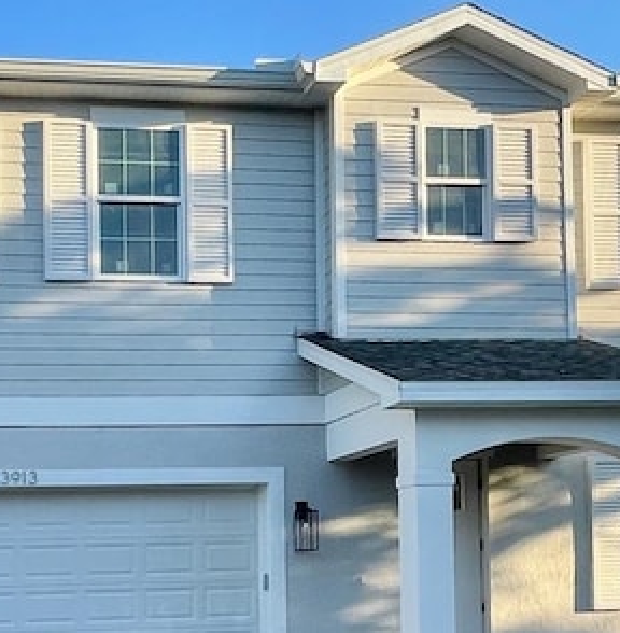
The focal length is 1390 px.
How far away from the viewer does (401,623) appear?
34.6 feet

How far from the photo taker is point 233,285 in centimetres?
1196

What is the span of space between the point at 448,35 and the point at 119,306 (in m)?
3.65

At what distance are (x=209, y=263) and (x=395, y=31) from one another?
2.48m

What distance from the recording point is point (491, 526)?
39.3ft

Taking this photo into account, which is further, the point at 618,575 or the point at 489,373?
the point at 618,575

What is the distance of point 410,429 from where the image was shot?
10105 mm

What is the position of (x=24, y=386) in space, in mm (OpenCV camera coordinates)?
(-2360, 584, 11567)

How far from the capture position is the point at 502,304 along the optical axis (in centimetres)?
1201

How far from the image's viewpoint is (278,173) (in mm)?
12211

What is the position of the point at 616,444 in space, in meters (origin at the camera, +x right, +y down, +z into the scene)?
(2.34, 0.97, 10.46)

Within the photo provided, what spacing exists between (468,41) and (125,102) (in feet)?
9.79

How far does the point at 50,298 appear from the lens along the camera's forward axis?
11698 millimetres

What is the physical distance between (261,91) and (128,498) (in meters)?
3.63

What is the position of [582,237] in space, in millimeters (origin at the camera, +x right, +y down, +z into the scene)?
(2475, -710, 12650)

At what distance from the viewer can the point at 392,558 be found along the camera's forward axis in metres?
11.8

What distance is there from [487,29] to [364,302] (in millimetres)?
2523

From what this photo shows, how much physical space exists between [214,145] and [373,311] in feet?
6.49

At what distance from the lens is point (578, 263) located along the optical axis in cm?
1257
